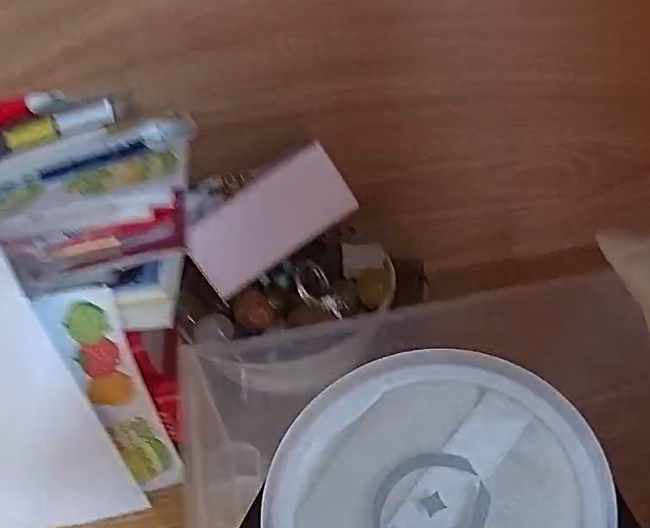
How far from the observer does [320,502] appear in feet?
0.280

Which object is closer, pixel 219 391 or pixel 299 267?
pixel 219 391

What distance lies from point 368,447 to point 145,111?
0.729 ft

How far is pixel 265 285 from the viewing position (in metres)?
0.232

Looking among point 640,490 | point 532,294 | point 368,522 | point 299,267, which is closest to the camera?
point 368,522

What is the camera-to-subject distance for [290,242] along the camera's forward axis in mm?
225

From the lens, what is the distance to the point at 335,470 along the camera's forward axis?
88 millimetres

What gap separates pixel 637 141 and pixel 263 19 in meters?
0.256

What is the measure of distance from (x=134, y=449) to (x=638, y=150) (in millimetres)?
358

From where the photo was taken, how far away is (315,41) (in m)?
0.251

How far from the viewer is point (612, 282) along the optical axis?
0.687 ft

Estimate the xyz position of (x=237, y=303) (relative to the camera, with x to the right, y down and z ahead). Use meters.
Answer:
(-0.038, 0.017, 0.230)

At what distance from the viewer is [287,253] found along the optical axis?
0.227m

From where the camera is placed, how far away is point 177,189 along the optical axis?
0.174 m

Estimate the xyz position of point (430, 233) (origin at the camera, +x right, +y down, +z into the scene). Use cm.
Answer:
(6.6, -2.0, 32.5)

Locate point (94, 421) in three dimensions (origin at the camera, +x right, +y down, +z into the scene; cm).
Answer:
(-9.4, 5.7, 18.9)

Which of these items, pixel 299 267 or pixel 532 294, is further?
pixel 299 267

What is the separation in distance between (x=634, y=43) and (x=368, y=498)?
0.319 metres

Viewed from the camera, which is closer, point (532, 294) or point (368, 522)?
point (368, 522)

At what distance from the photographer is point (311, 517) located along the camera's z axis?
0.084m

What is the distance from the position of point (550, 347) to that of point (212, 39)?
220 mm

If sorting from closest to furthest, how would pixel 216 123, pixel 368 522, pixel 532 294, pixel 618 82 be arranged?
pixel 368 522 → pixel 532 294 → pixel 216 123 → pixel 618 82

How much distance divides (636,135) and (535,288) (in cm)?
19.3
